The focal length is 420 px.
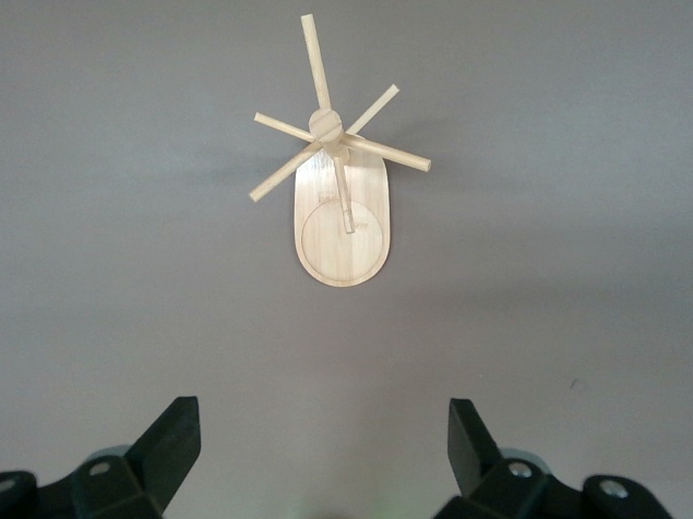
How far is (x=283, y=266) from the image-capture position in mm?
632

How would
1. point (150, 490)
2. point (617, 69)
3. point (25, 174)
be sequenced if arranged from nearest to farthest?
point (150, 490) → point (617, 69) → point (25, 174)

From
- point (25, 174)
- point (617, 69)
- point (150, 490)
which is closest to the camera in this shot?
point (150, 490)

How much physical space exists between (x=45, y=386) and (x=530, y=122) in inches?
33.24

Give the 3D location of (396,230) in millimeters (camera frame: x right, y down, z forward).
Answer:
(74, -42, 620)

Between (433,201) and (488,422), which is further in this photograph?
(488,422)

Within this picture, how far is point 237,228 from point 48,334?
0.347 m

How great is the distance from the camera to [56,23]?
587mm

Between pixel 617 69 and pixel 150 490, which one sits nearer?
pixel 150 490

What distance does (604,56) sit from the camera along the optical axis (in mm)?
576

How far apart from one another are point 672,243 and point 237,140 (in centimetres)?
65.3

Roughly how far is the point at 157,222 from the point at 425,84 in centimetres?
43.4

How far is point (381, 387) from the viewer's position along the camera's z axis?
0.659 metres

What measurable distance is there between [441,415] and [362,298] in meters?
0.230

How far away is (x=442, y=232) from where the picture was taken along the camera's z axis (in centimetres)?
61.9

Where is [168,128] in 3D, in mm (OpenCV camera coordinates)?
(-254, -188, 605)

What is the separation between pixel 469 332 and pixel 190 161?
0.484 meters

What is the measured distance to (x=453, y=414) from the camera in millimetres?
143

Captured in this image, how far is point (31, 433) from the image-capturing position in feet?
2.250

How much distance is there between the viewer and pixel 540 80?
58.3 centimetres

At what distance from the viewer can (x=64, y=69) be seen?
596 mm

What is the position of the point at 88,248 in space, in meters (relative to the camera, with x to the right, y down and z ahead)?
(-0.387, -0.017, 0.635)

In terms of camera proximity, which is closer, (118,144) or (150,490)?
(150,490)
